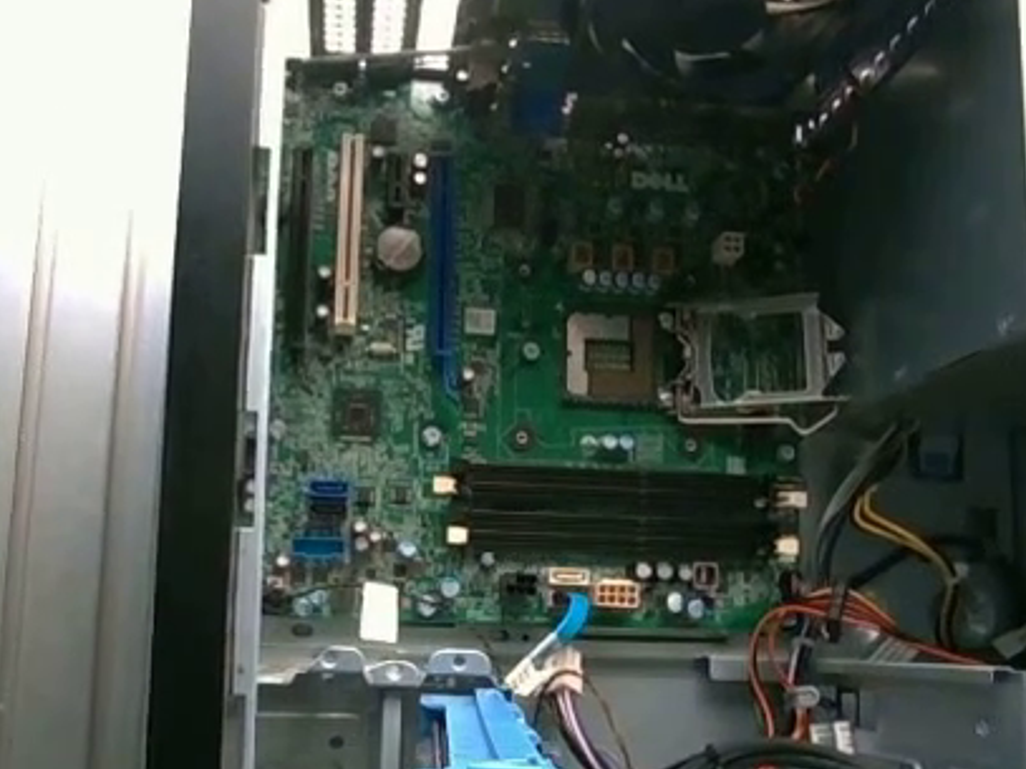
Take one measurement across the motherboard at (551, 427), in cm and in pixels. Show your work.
Physical size ~ 22.1 cm
Edges: (542, 622), (567, 128)
Size in the image = sqrt((567 - 542)**2 + (622 - 128)**2) = 495 px
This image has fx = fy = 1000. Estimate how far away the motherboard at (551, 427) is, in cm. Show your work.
Depth = focal length * physical size / size in the image = 1000 * 22.1 / 495 = 44.6 cm
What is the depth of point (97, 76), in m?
0.45
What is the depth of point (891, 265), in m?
0.39
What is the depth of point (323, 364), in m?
0.43
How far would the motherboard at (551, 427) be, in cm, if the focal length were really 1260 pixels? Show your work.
Depth = focal length * physical size / size in the image = 1260 * 22.1 / 495 = 56.3 cm
